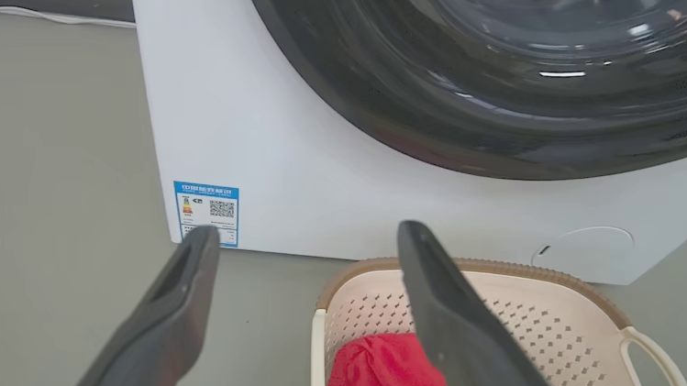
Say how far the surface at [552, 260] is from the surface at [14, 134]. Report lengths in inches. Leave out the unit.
29.3

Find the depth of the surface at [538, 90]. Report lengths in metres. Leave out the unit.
0.382

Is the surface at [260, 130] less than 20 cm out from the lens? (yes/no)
no

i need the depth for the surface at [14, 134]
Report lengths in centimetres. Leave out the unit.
60.9

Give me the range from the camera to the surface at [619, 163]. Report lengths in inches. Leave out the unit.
16.1

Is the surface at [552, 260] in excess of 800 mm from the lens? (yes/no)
no

